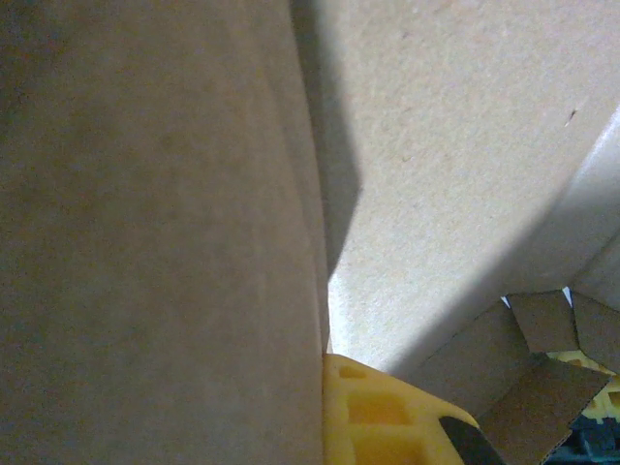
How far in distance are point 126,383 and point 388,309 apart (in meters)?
0.13

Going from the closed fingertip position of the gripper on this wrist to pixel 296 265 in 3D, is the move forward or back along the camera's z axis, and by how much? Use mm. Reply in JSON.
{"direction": "back", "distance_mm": 29}

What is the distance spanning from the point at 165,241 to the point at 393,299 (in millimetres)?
122

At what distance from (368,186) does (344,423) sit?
2.42 inches

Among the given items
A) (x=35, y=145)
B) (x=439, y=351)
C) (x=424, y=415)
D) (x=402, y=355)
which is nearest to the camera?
(x=35, y=145)

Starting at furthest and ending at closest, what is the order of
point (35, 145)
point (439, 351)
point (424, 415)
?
point (439, 351) → point (424, 415) → point (35, 145)

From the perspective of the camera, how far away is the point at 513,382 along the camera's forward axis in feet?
0.88

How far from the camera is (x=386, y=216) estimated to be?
0.12m

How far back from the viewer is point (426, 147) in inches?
4.17

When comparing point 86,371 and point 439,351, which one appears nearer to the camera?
point 86,371

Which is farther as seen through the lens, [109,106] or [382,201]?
[382,201]

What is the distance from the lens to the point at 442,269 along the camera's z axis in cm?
16.3

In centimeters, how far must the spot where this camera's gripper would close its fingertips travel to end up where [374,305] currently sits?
6.0

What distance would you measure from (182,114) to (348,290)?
0.09 m

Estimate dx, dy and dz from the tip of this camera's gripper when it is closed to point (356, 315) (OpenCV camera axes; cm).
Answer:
(1.6, -0.5, 5.1)

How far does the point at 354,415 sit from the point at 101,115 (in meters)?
0.06

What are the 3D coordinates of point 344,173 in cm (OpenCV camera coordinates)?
(0.8, -1.6, 9.5)

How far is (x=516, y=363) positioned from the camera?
263mm

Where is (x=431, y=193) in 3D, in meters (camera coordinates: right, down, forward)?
(0.039, -0.014, 0.122)

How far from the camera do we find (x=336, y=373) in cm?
7.9

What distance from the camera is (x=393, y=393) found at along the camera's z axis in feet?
0.23

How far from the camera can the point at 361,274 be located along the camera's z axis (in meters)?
0.13

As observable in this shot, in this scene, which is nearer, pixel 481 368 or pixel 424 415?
pixel 424 415

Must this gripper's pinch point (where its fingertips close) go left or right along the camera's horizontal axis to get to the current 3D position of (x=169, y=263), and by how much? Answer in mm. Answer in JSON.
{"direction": "left", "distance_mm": 19}

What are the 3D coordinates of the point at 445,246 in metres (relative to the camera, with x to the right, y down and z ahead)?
(0.053, 0.004, 0.151)

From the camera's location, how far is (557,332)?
0.26 m
